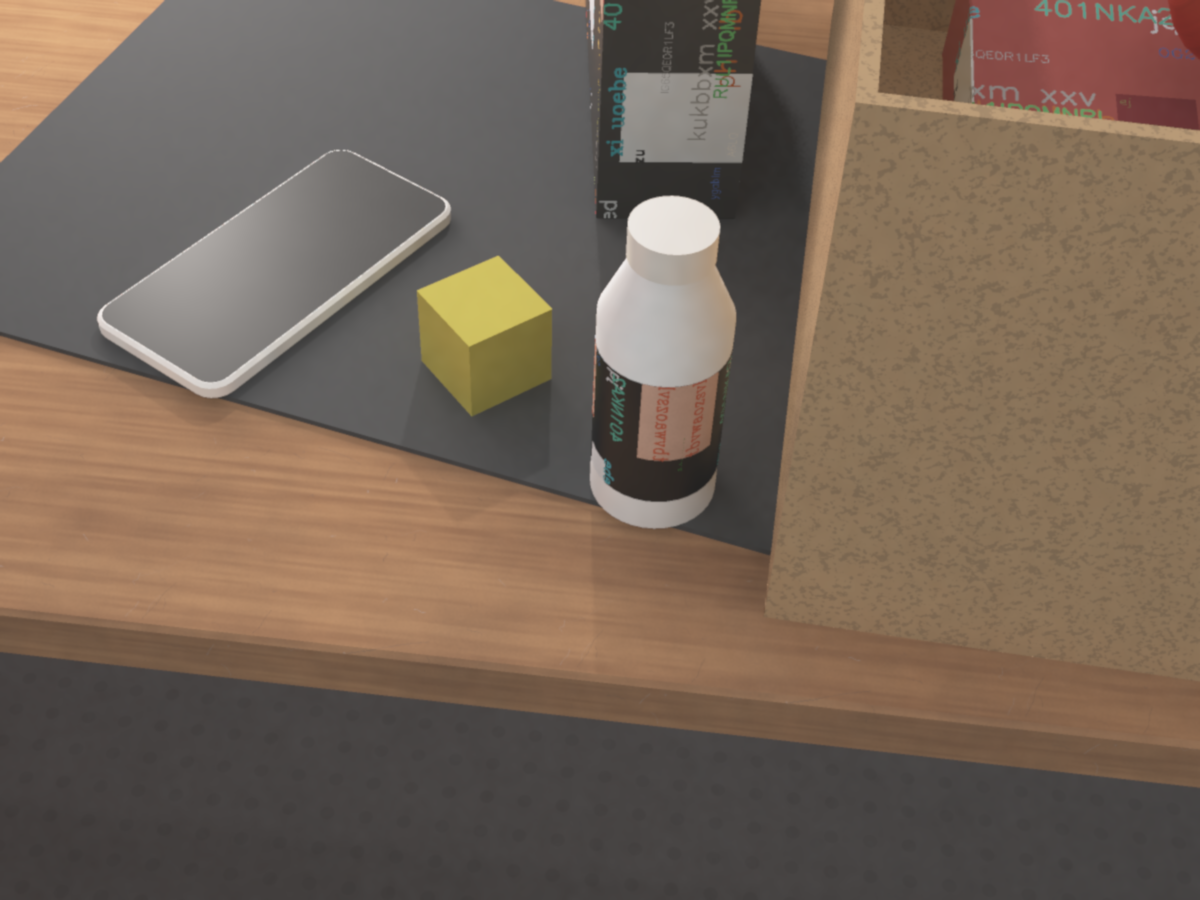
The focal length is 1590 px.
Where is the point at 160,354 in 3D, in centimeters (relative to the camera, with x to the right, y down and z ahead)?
(-17.6, -3.8, 63.5)

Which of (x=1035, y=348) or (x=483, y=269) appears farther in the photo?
(x=483, y=269)

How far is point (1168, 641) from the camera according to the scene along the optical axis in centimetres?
54.3

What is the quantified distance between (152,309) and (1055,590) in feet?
1.224

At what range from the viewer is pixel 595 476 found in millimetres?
593

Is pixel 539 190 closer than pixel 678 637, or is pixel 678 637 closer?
pixel 678 637

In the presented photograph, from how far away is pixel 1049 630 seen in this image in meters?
0.549

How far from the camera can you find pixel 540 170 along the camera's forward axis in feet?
2.419

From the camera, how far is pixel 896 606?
1.814ft

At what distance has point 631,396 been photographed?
54.5 centimetres

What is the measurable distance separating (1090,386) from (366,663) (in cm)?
26.2

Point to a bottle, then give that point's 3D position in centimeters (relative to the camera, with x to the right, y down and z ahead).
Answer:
[661,368], at (2.1, -2.7, 53.1)

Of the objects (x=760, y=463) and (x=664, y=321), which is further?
(x=760, y=463)

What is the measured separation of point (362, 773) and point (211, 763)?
0.134m

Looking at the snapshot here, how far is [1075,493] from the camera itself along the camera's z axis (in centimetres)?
49.8

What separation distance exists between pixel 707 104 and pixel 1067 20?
0.489ft

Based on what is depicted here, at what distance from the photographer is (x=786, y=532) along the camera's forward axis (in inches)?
21.02

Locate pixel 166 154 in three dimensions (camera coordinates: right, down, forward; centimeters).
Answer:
(-20.1, -13.7, 73.7)
